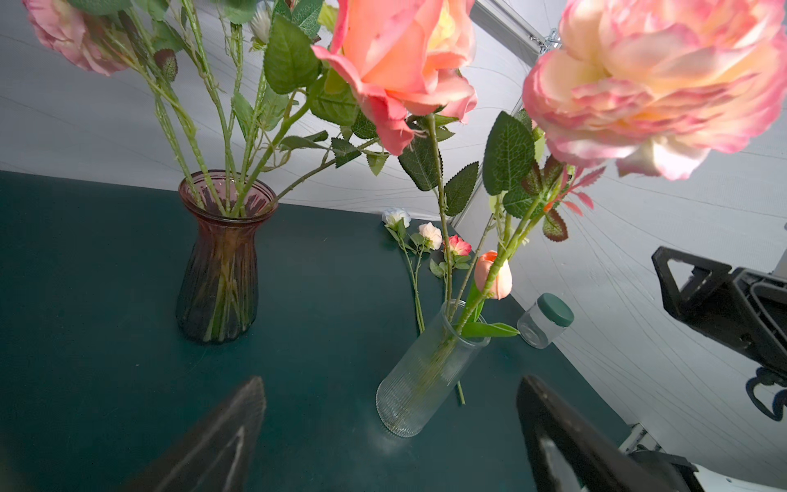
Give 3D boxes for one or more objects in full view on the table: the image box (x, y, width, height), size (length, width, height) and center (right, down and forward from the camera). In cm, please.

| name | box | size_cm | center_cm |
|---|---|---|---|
| clear glass vase | [376, 301, 114, 136] | [7.5, 4.2, 18.0] | [3.4, 17.4, 37.7] |

